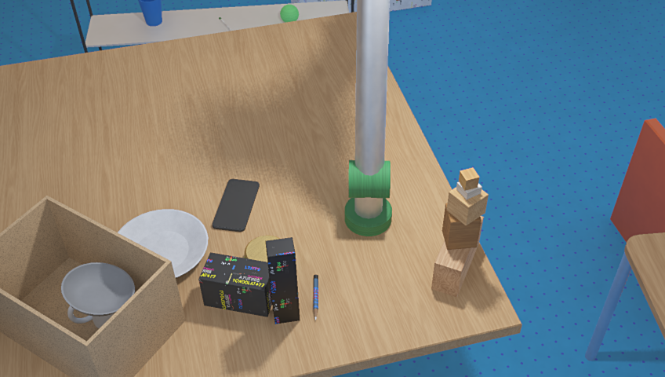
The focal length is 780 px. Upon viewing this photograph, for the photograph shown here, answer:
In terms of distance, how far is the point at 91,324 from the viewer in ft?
4.73

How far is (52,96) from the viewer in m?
1.93

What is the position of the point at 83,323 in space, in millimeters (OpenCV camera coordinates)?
(-460, 248, 1446)

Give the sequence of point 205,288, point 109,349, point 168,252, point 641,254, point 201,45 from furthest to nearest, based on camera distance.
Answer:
point 201,45 → point 641,254 → point 168,252 → point 205,288 → point 109,349

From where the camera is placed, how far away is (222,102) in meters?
1.91

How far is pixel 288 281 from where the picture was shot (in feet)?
4.46

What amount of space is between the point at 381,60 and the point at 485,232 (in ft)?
3.78

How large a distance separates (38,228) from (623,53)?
2.42m

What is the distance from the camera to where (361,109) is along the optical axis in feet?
4.74

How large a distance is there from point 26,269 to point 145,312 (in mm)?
300

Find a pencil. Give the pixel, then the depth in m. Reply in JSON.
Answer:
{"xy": [315, 295], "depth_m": 1.476}

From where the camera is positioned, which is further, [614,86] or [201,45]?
[614,86]

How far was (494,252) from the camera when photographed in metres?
2.36

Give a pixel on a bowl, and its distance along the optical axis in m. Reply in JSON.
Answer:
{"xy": [97, 288], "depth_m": 1.376}

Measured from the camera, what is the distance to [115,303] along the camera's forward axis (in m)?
1.36

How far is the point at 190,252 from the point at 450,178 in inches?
48.81

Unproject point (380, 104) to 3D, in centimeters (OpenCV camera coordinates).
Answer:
(8.8, -15.5, 143.7)

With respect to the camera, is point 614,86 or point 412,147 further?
point 614,86

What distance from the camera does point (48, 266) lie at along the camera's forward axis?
4.968ft
